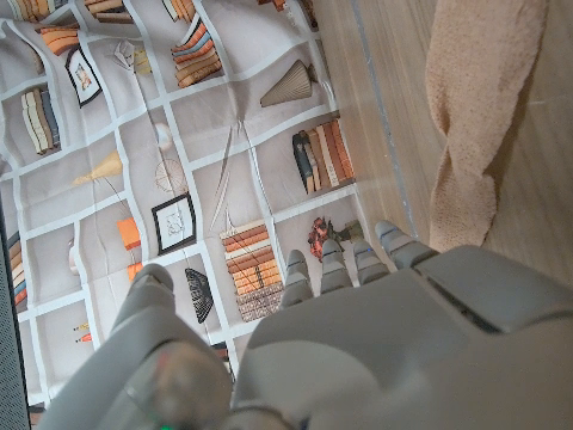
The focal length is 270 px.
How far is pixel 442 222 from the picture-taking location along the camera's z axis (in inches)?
7.74

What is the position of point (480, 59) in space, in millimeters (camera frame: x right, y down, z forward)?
(92, -68, 127)

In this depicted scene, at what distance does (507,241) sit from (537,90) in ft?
0.24

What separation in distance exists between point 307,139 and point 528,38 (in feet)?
1.59

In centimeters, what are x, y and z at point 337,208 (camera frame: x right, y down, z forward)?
(10.8, -1.2, 56.2)

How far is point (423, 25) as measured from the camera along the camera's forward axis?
0.586ft

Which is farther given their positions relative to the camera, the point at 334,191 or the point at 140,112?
the point at 140,112

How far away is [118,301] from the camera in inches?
23.95

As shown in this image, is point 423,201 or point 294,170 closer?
point 423,201

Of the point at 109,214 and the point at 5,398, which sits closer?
the point at 109,214

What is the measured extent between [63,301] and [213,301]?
36.6 cm

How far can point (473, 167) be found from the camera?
13.3cm

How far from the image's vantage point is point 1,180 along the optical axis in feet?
2.27

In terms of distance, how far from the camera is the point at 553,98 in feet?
0.33

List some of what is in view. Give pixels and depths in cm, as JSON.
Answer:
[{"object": "wrap", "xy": [475, 108], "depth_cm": 13.0}]

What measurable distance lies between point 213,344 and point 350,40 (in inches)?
22.38

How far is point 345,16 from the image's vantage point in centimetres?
35.7

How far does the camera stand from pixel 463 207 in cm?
17.5
